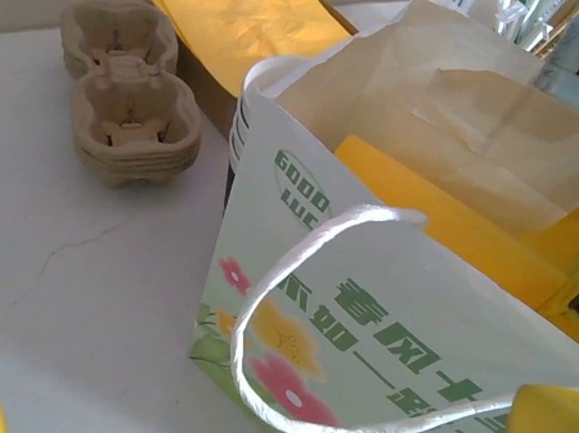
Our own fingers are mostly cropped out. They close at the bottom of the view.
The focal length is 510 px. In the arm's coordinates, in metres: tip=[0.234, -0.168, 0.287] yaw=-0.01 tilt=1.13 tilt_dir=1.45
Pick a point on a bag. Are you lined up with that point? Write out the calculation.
Bag: pixel (384, 329)
Spot straight below the gripper: below the picture
Gap right in the picture ≈ 0.065 m
Gap up in the picture ≈ 0.056 m
Picture right, in the arm's axes = (cos(yaw), sin(yaw)) = (cos(-0.01), sin(-0.01)) = (1.000, -0.010)
Picture up, in the arm's axes = (-sin(yaw), cos(yaw)) = (0.010, 1.000)
Move = gap right × picture right + gap up × picture up = 0.065 × (1.000, -0.010) + 0.056 × (0.010, 1.000) = (0.066, 0.055) m
Goal = tip + move = (0.234, -0.168) + (0.066, 0.055) = (0.300, -0.113) m
Distance to move = √(0.066² + 0.055²) = 0.086 m
Lined up (within 0.02 m)? 0.086 ≥ 0.02, so no
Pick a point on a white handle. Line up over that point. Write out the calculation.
White handle: pixel (364, 213)
Spot straight below the gripper: below the picture
Gap right in the picture ≈ 0.029 m
Gap up in the picture ≈ 0.052 m
Picture right, in the arm's axes = (cos(yaw), sin(yaw)) = (cos(-0.01), sin(-0.01)) = (1.000, -0.010)
Picture up, in the arm's axes = (-sin(yaw), cos(yaw)) = (0.010, 1.000)
Move = gap right × picture right + gap up × picture up = 0.029 × (1.000, -0.010) + 0.052 × (0.010, 1.000) = (0.030, 0.052) m
Goal = tip + move = (0.234, -0.168) + (0.030, 0.052) = (0.264, -0.116) m
Distance to move = √(0.030² + 0.052²) = 0.060 m
Lined up to begin with (within 0.02 m)? 0.060 ≥ 0.02, so no
